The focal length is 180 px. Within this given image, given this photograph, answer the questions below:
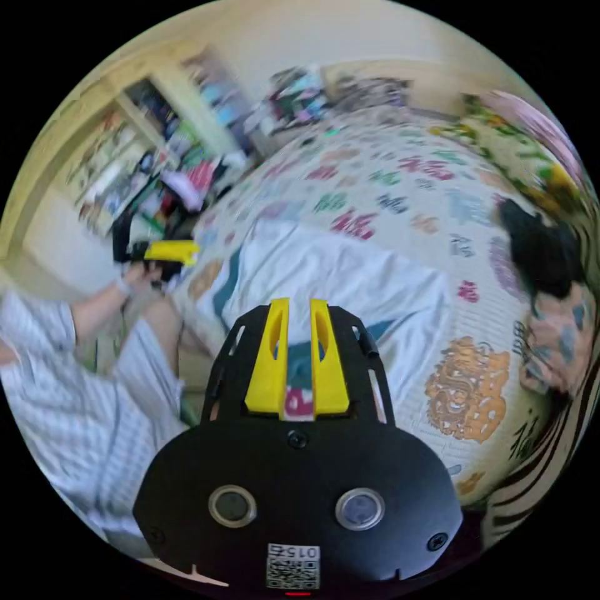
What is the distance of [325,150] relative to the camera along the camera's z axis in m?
0.687

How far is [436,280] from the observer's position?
28.0cm

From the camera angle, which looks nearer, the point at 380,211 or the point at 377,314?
the point at 377,314

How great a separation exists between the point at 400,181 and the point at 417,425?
2.037 feet

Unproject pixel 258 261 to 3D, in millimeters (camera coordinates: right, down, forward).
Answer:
(-117, -115, 457)

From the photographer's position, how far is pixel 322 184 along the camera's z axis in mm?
529

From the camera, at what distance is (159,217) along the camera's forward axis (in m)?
1.707

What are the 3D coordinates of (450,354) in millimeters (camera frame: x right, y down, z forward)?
(248, 82, 224)

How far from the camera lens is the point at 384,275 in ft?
1.050

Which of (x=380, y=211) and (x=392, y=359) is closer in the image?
(x=392, y=359)

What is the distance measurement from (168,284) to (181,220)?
2.425 meters

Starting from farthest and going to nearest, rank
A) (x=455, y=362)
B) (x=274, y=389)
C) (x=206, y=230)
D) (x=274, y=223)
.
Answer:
(x=206, y=230) > (x=274, y=223) > (x=455, y=362) > (x=274, y=389)

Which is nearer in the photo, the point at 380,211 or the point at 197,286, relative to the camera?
the point at 380,211

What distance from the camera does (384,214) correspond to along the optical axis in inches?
15.01

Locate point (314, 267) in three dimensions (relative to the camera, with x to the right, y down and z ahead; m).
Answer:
(0.028, -0.081, 0.383)

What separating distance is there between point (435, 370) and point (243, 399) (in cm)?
29.8

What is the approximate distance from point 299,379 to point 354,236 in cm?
32.6

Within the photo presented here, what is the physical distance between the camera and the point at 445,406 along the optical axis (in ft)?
0.631

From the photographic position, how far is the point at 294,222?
0.476 metres

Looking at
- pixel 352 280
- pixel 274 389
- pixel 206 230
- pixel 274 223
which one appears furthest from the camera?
pixel 206 230

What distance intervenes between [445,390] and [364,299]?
0.215 metres

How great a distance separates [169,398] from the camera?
12.63 inches

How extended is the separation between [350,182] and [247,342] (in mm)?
607
